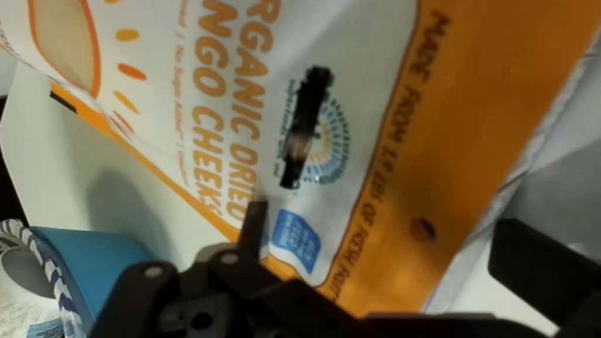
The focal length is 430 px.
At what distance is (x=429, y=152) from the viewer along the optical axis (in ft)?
0.318

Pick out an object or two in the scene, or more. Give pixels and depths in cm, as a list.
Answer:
- orange packet [301,40]: 10.7 cm

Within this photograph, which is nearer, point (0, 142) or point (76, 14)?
point (76, 14)

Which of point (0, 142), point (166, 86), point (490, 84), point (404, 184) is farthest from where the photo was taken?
point (0, 142)

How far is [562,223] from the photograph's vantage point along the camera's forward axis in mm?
138

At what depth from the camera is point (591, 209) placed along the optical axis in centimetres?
13.2

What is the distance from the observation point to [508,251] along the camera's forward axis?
0.149 metres

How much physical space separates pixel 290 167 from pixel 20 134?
0.504 m

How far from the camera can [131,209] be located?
34.8 centimetres

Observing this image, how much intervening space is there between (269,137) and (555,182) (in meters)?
0.092

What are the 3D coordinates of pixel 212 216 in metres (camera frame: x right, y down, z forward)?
(-0.035, 0.019, 0.169)

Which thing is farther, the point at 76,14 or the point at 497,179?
the point at 76,14

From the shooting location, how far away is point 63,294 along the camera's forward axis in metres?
0.271

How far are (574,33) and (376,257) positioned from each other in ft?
0.235

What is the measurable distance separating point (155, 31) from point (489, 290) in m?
0.146

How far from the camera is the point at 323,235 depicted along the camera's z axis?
13.3 cm

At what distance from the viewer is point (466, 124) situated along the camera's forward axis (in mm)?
89

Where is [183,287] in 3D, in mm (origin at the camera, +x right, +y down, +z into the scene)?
(-30, 31, 111)
